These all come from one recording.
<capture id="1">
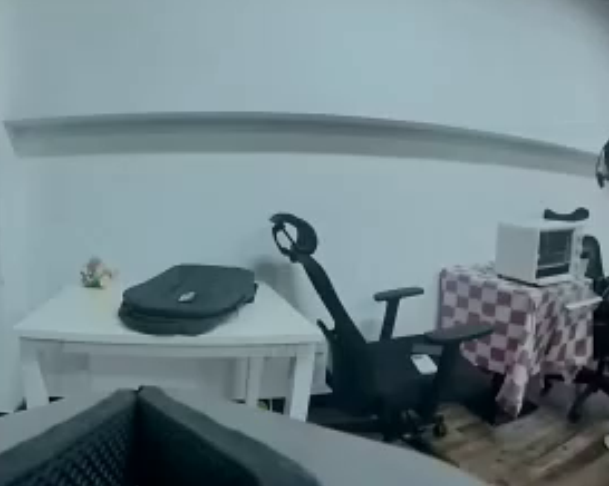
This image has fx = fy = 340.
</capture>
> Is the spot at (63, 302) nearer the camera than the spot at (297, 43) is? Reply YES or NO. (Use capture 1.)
YES
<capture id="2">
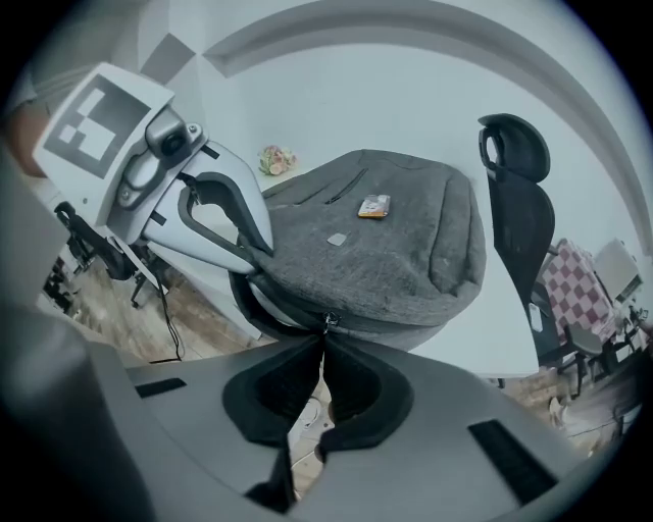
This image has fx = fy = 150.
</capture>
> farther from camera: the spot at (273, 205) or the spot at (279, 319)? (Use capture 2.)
The spot at (273, 205)
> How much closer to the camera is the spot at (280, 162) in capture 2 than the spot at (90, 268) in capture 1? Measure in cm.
55 cm
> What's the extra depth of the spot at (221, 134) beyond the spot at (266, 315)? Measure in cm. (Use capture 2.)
49 cm
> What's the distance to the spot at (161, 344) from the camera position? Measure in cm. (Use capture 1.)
75 cm
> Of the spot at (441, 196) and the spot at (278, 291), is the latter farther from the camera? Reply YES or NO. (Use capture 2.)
NO
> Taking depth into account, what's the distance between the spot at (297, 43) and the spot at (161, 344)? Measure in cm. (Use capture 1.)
140 cm
